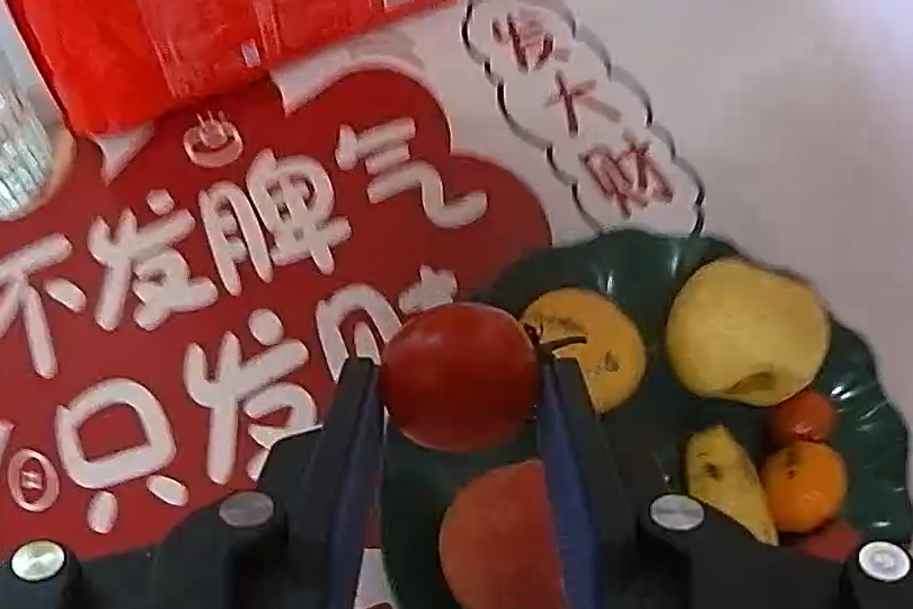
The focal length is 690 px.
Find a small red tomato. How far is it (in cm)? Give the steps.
Location: (455, 376)
Edge pixels: (459, 302), (459, 450)
Span in the image = 450 − 302 = 148 px
True span ≈ 2.6 cm
Distance from the camera = focal length × true span / span in the image = 690 × 2.6 / 148 = 12.1 cm
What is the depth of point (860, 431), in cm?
26.4
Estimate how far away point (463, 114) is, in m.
0.397
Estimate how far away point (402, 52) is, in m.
0.426
